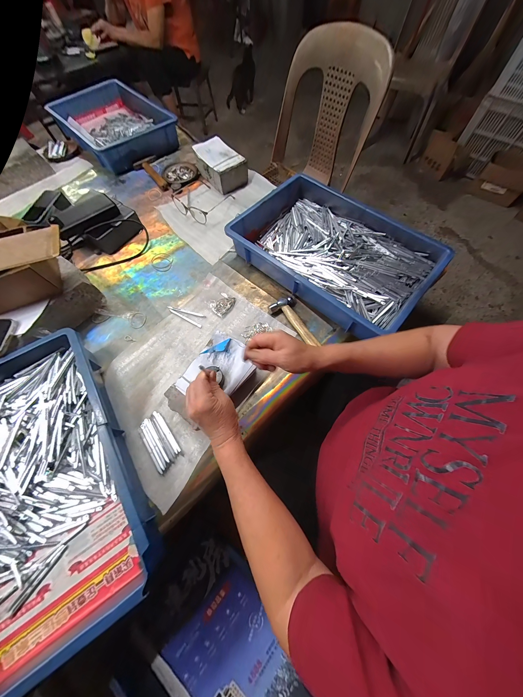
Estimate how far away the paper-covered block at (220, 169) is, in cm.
68.6
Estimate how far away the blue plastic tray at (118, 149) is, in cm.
77.2
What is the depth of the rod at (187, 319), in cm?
51.1
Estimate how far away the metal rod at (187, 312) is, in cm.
51.8
